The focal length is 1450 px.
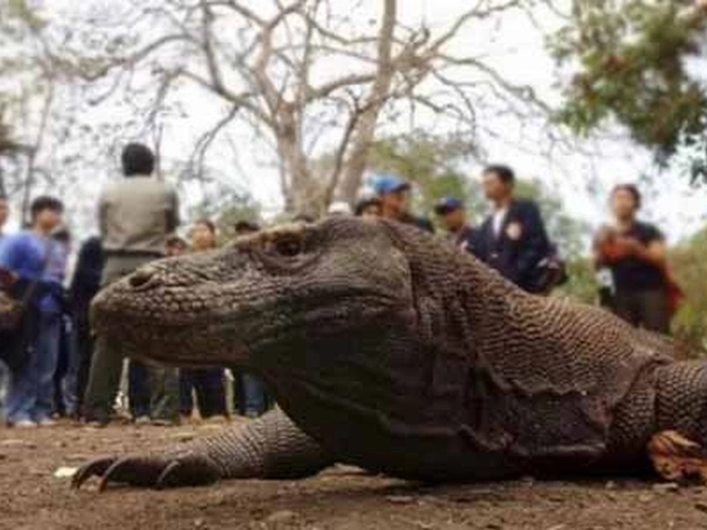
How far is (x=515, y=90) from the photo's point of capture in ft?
57.3

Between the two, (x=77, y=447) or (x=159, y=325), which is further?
(x=77, y=447)

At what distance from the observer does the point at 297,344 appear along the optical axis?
3.51 m

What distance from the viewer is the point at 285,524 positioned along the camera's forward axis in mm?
3493

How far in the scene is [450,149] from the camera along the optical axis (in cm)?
1688

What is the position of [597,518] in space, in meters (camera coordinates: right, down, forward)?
(0.59, 0.61, 3.52)

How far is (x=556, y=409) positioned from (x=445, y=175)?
1642 centimetres

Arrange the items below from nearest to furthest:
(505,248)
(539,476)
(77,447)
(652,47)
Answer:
(539,476) → (77,447) → (505,248) → (652,47)

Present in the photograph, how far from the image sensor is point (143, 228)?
305 inches

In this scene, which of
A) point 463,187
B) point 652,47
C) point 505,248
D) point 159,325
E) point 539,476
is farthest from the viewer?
point 463,187

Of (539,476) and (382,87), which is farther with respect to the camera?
(382,87)

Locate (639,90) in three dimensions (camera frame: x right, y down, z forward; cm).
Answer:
(254, -156, 1290)

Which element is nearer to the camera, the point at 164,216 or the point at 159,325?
the point at 159,325

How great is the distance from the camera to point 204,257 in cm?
355

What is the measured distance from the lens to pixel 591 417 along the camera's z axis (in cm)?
409

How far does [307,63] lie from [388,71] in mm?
1660

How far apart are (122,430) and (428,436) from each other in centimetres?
388

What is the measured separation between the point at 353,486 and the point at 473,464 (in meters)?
0.47

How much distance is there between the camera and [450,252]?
3949mm

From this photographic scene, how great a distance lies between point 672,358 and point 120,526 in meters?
1.86

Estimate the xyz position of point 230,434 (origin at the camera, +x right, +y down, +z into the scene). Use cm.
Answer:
(-39, 53, 455)

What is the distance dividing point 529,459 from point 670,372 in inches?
24.5

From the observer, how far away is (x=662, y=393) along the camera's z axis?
429 centimetres
